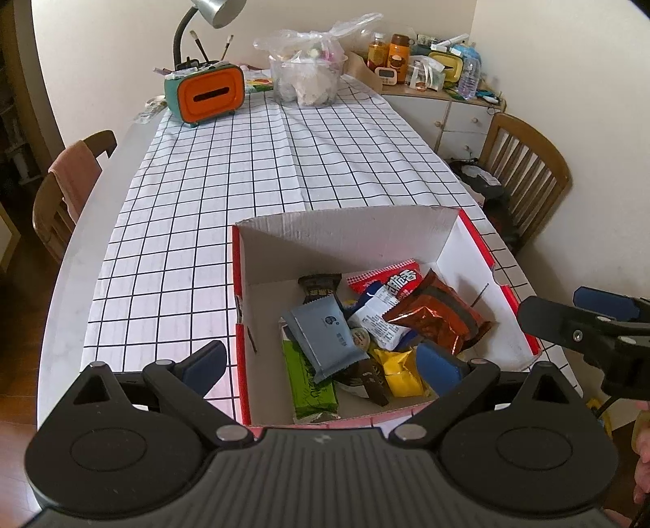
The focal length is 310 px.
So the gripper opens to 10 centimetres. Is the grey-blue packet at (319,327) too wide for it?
No
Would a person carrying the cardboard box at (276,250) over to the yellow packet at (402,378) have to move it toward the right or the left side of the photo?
Right
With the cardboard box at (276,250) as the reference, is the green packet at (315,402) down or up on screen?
Down
